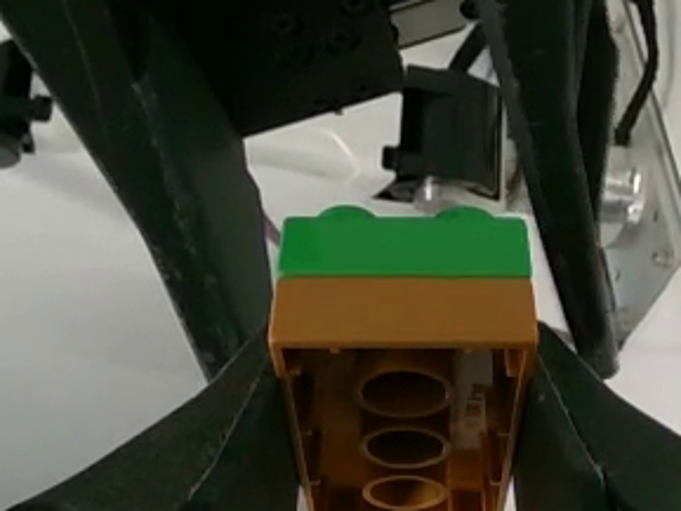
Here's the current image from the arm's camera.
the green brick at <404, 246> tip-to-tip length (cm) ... 3.1
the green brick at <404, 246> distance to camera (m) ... 0.116
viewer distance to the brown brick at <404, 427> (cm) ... 12.7
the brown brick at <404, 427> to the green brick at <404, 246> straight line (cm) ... 2.7
